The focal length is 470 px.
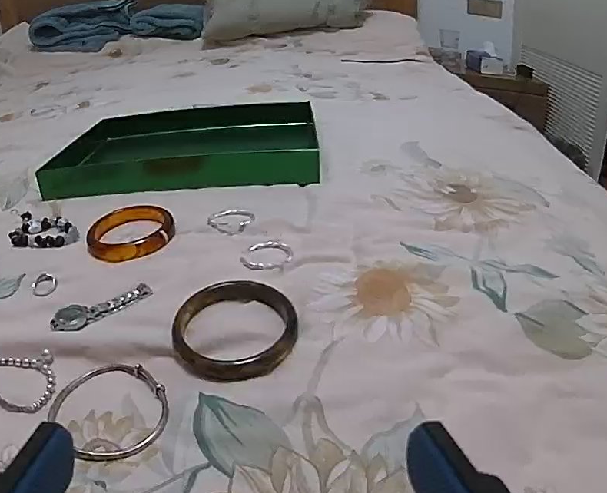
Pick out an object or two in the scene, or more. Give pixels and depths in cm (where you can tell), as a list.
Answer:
- dark bangle (235, 332)
- empty green tray (172, 180): 45.4 cm
- amber bangle (129, 233)
- thin silver bangle (109, 409)
- watch (99, 309): 29.7 cm
- beaded bracelet (43, 230)

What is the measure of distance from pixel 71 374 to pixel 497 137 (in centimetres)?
59.0

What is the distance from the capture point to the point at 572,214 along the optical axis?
407 millimetres

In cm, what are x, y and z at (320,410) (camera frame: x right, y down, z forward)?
(1.0, 8.3, 23.0)

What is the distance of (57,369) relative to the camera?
0.816ft

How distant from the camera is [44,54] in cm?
147.2

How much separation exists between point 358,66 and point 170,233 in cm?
88.4

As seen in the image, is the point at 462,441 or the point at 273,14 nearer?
the point at 462,441

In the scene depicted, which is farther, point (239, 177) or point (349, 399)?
point (239, 177)

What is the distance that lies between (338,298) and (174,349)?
0.109 meters

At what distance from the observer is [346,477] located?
195 millimetres

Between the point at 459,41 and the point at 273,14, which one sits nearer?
the point at 273,14

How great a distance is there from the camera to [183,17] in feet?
4.998

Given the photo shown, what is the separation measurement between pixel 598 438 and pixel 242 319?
0.738 feet

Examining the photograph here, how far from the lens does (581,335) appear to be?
259 mm

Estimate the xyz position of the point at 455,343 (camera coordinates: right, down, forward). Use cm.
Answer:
(9.0, 5.5, 26.3)

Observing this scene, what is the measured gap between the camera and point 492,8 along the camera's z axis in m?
1.799

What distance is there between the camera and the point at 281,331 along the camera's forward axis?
0.922 ft
